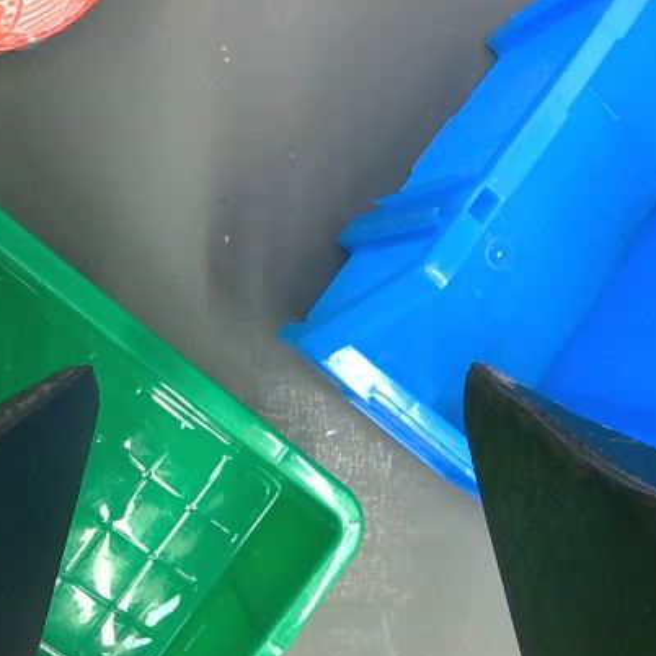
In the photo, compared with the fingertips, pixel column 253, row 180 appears higher.
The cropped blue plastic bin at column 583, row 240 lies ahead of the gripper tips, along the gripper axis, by 7 inches.
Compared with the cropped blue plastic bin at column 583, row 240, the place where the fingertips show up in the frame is lower.
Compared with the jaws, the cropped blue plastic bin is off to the right.
